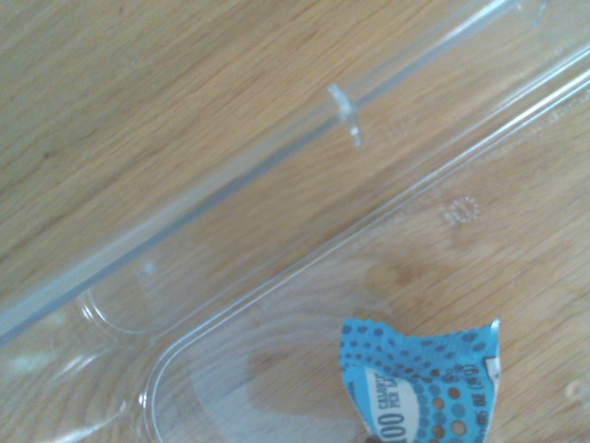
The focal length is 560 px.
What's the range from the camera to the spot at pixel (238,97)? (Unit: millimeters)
The spot at pixel (238,97) sits about 179 mm away.
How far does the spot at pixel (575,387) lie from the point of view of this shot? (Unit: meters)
It's 0.160 m away.
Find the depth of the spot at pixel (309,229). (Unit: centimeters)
It's roughly 17.3 cm from the lens.
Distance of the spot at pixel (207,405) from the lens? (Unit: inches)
Close to 6.8 in.
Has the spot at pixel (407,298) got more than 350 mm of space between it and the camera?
no
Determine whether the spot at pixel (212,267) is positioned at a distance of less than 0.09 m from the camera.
no
